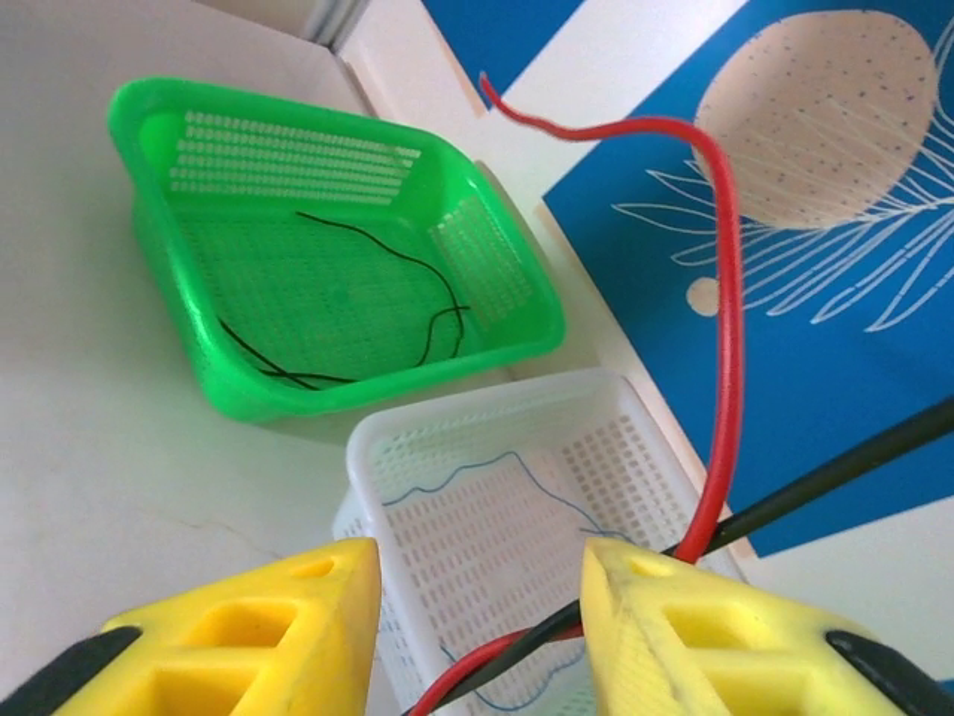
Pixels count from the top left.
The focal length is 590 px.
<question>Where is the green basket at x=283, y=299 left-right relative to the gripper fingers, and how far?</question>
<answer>From here, 0.165 m left.</answer>
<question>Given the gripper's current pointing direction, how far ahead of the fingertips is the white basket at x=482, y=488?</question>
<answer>I'd say 0.345 m.</answer>
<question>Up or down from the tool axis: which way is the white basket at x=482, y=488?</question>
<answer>Move the gripper down.</answer>
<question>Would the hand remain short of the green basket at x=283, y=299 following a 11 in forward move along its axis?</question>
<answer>Yes</answer>
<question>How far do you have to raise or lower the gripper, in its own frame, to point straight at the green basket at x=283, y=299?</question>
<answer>The gripper should go 0.104 m down.</answer>
